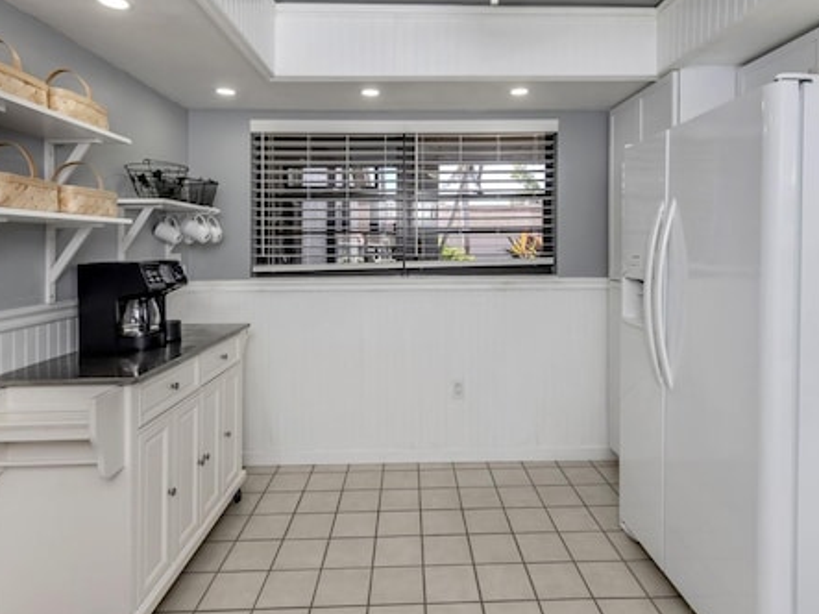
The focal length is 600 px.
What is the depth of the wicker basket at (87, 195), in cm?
205.9
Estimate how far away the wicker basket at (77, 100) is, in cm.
201.6
